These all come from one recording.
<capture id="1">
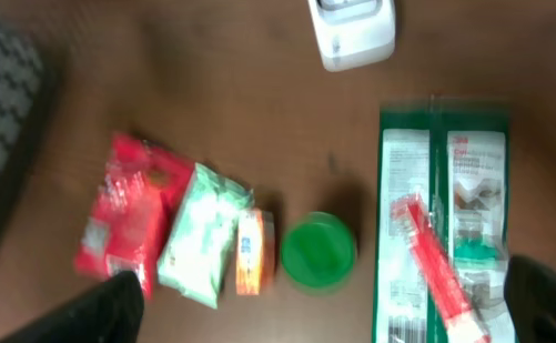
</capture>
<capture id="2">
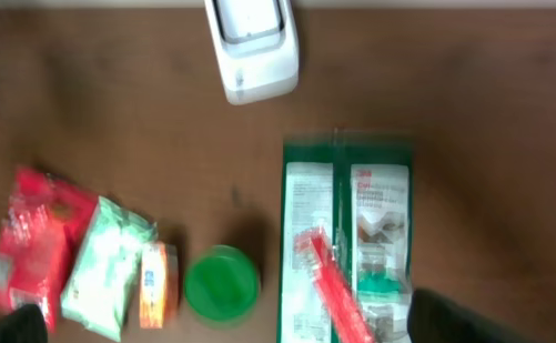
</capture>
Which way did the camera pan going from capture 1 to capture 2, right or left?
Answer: Right.
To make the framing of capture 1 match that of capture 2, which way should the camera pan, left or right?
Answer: Right.
